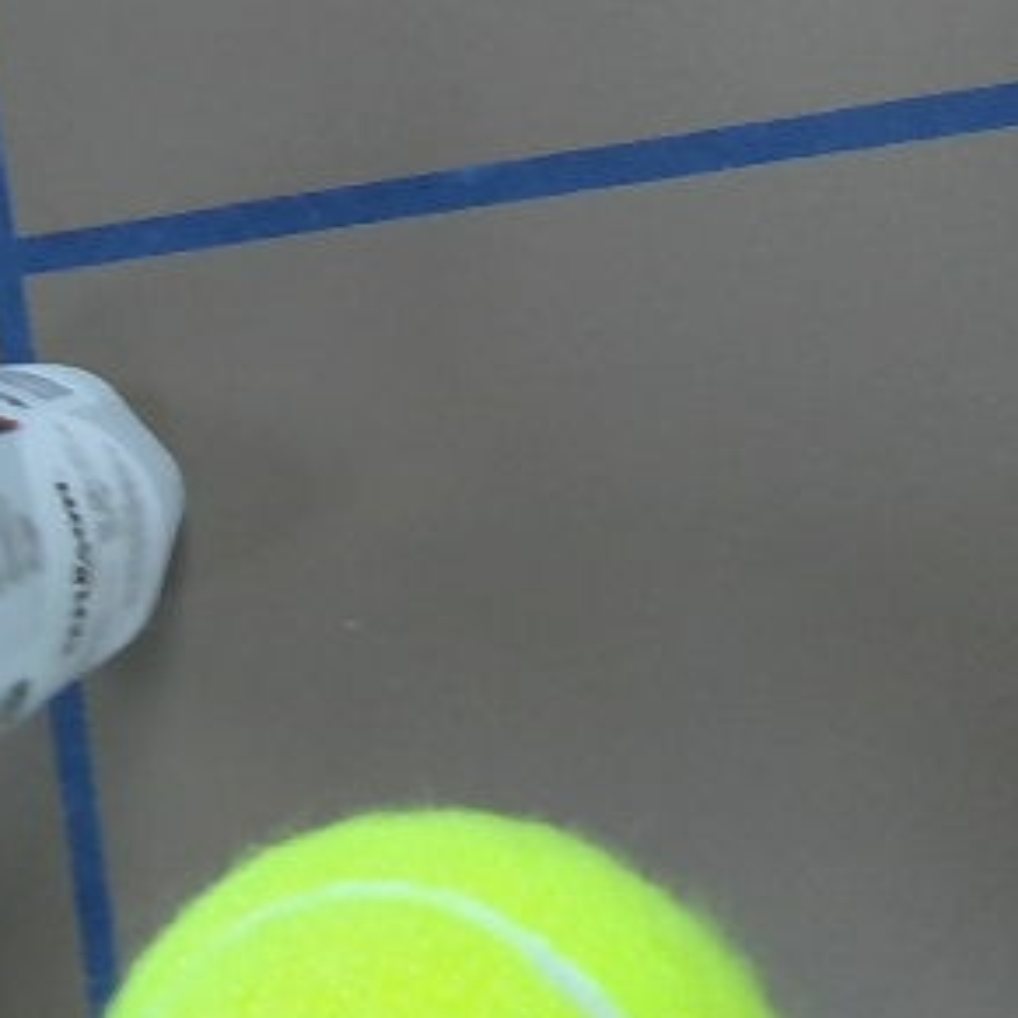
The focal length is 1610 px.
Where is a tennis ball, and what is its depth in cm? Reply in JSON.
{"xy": [404, 963], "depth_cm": 13.7}
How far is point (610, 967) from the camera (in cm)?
13.7
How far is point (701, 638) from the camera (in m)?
0.387
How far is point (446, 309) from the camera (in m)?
0.398
